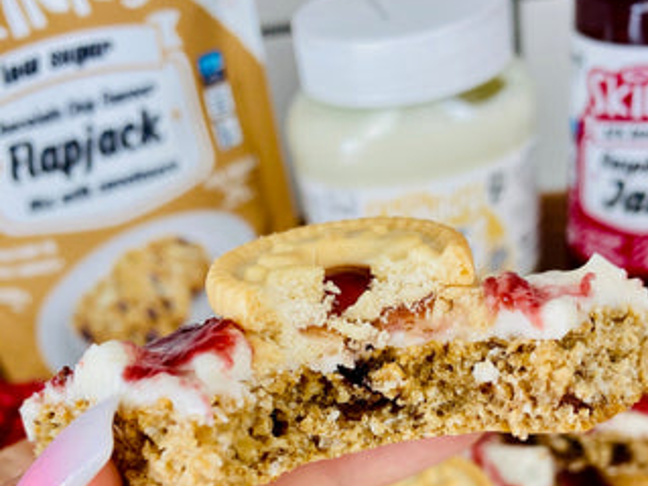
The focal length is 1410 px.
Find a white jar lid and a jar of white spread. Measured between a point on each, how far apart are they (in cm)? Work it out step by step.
White jar lid: pixel (403, 37), depth ≈ 41.9 cm
Jar of white spread: pixel (417, 110), depth ≈ 43.8 cm
Difference across the image ≈ 1.8 cm
Depth difference = 43.8 − 41.9 = 1.9 cm
Straight-line distance = √(difference across the image² + depth difference²) = √(1.8² + 1.9²) = 2.6 cm
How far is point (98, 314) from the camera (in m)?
0.472
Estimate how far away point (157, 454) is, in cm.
31.9
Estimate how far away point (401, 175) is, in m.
0.445
